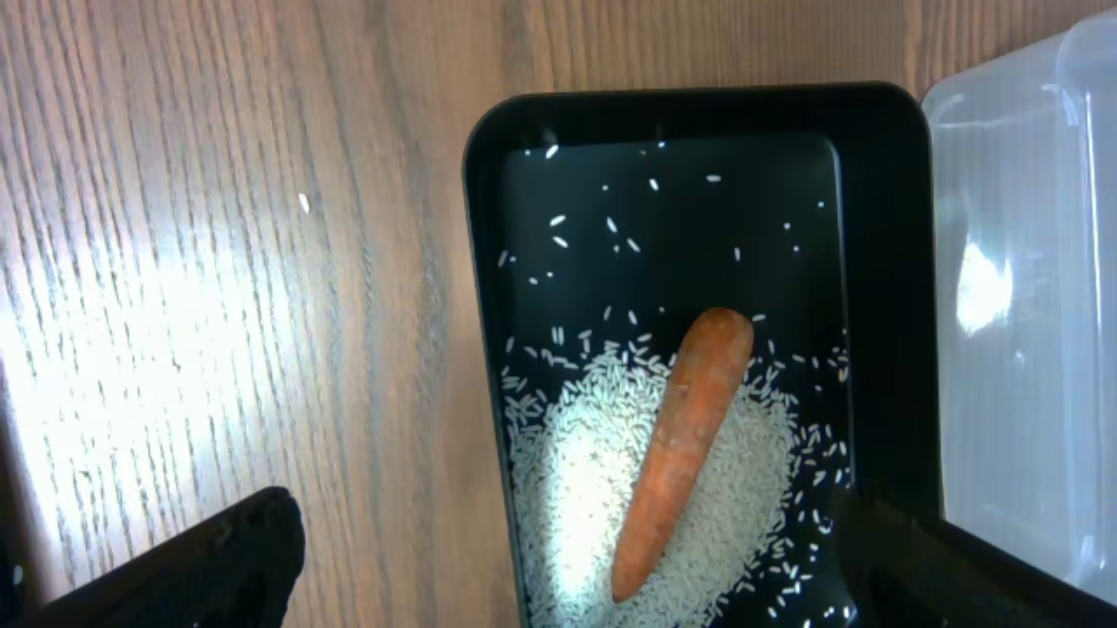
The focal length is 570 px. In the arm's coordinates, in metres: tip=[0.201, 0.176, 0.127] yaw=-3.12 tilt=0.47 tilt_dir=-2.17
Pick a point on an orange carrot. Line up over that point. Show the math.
Orange carrot: at (681, 445)
Where the gripper would land: (461, 370)
Error right in the picture ≈ 0.083 m
Error up in the picture ≈ -0.029 m
Picture right, in the arm's axes = (cos(yaw), sin(yaw)) = (cos(-3.12), sin(-3.12)) = (-1.000, -0.022)
Picture up, in the arm's axes = (-sin(yaw), cos(yaw)) = (0.022, -1.000)
Move = error right × picture right + error up × picture up = 0.083 × (-1.000, -0.022) + (-0.029) × (0.022, -1.000) = (-0.084, 0.027) m
New position = tip + move = (0.201, 0.176) + (-0.084, 0.027) = (0.117, 0.203) m
Distance to move = √((-0.084)² + 0.027²) = 0.088 m
Lined up to begin with (within 0.02 m)? 0.088 ≥ 0.02, so no
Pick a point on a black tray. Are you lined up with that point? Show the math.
Black tray: at (489, 260)
Where the gripper would land: (461, 370)
Error right in the picture ≈ 0.011 m
Error up in the picture ≈ 0.044 m
Picture right, in the arm's axes = (cos(yaw), sin(yaw)) = (cos(-3.12), sin(-3.12)) = (-1.000, -0.022)
Picture up, in the arm's axes = (-sin(yaw), cos(yaw)) = (0.022, -1.000)
Move = error right × picture right + error up × picture up = 0.011 × (-1.000, -0.022) + 0.044 × (0.022, -1.000) = (-0.010, -0.044) m
New position = tip + move = (0.201, 0.176) + (-0.010, -0.044) = (0.191, 0.132) m
Distance to move = √((-0.010)² + (-0.044)²) = 0.045 m
Lined up (within 0.02 m)? 0.045 ≥ 0.02, so no
